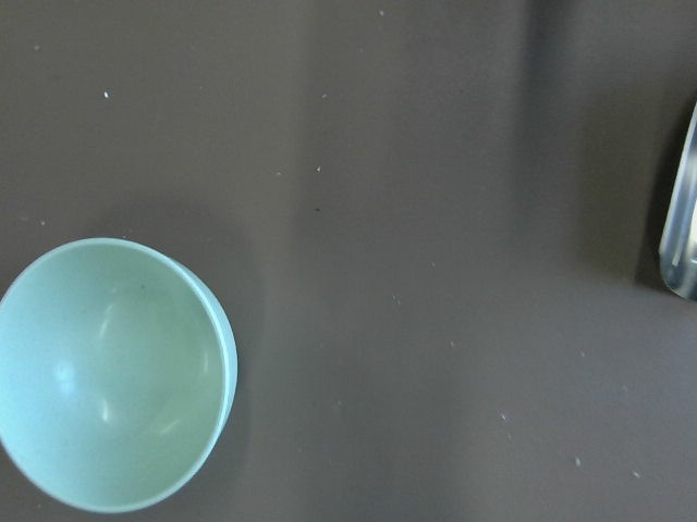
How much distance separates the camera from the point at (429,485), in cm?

27.6 centimeters.

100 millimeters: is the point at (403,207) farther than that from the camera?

Yes.

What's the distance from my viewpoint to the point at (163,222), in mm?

306 millimeters.

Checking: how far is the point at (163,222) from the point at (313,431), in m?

0.153 meters.

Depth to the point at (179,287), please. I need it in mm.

281 millimeters.

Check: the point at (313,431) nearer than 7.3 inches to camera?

No.

